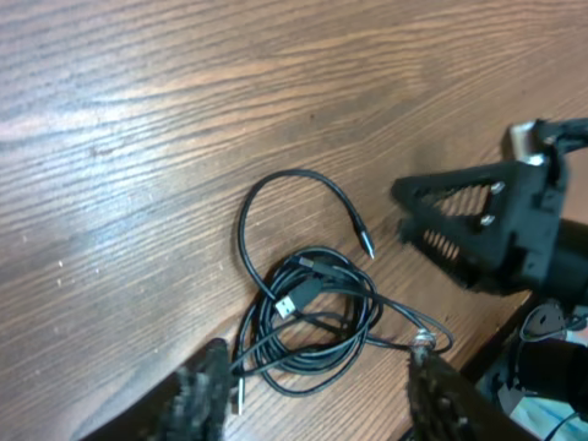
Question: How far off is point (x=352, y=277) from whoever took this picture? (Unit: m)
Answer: It's 0.334 meters away.

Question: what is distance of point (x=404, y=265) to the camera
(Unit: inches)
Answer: That's 15.2 inches.

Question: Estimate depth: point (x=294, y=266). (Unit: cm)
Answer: It's about 31.4 centimeters away.

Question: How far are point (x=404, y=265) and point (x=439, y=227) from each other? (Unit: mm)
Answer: Straight line: 150 millimeters.

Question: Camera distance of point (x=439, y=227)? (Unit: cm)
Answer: Maybe 24.2 centimeters.

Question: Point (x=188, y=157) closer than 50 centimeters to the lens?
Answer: yep

